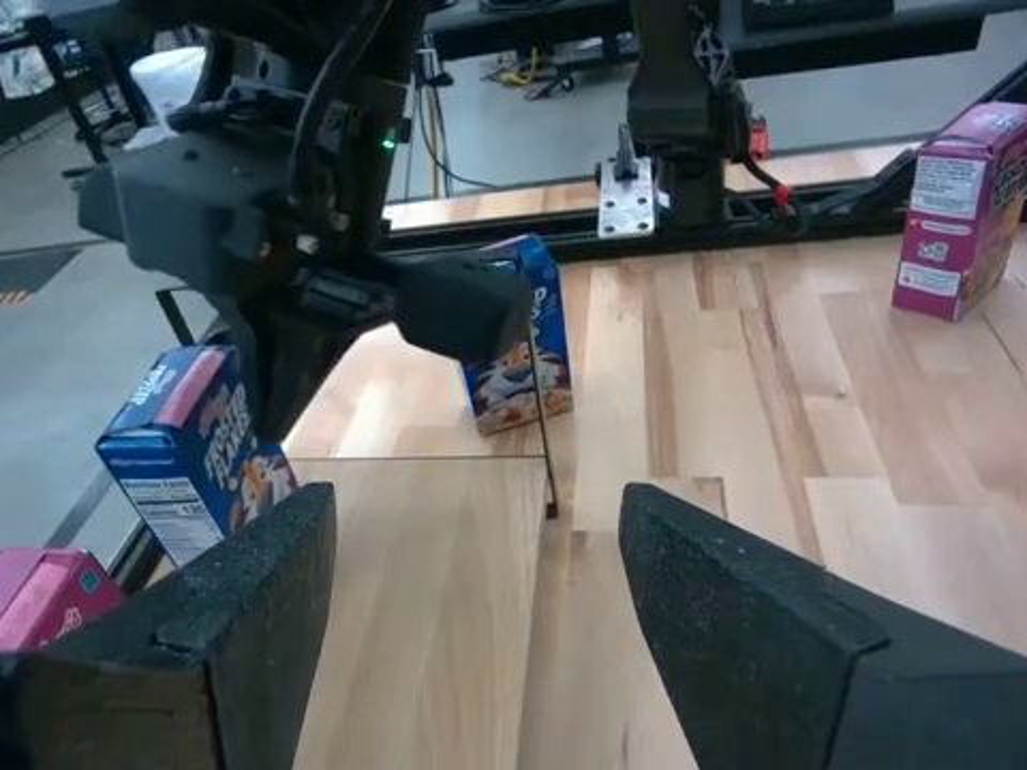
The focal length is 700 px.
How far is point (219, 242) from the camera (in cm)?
20.6
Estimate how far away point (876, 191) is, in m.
0.56
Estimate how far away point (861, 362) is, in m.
0.47
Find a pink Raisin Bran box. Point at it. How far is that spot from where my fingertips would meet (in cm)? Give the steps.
Where the fingertips would meet: pixel (481, 512), depth ~ 11.0 cm
Pink Raisin Bran box: pixel (974, 163), depth ~ 41.9 cm
Forward = object depth - fingertip depth = 41.9 - 11.0 = 30.9 cm
Right of the fingertips ~ 33.1 cm
Down from the fingertips ~ -15.9 cm
Total distance = sqrt(forward**2 + right**2 + down**2) = sqrt(30.9**2 + 33.1**2 + (-15.9)**2) = 48.0 cm
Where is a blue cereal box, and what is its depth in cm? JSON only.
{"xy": [193, 469], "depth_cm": 30.3}
